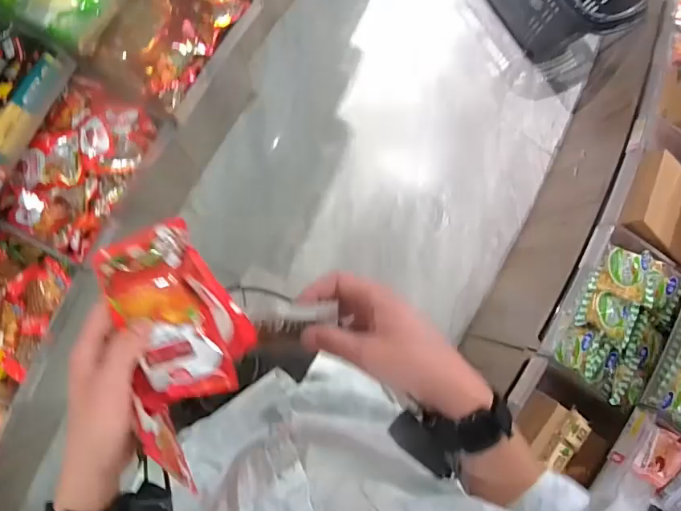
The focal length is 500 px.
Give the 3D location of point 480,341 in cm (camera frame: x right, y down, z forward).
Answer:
(41.6, 24.0, 140.0)

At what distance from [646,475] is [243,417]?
0.658 m

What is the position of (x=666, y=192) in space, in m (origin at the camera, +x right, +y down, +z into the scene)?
(0.712, -0.160, 0.900)

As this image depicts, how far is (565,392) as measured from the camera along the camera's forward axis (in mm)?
846

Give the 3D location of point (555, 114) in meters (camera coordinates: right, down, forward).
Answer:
(0.771, -0.511, 1.592)

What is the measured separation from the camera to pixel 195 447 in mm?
470

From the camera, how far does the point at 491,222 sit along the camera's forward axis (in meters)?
1.548

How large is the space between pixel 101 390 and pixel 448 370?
259mm

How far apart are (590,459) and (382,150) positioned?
102.4 cm

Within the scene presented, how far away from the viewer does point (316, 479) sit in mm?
358

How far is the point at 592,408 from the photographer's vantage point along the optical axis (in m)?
0.823

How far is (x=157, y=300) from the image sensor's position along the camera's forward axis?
32.8 cm

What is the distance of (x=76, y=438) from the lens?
294 mm

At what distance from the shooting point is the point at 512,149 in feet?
5.106

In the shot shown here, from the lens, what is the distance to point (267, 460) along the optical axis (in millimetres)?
401

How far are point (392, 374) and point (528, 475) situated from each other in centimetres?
17.5

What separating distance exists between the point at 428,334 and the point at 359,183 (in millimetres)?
1104
